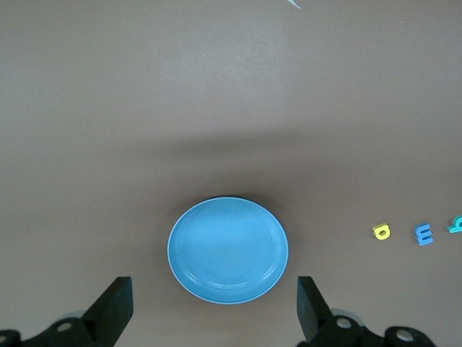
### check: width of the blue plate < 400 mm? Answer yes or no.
yes

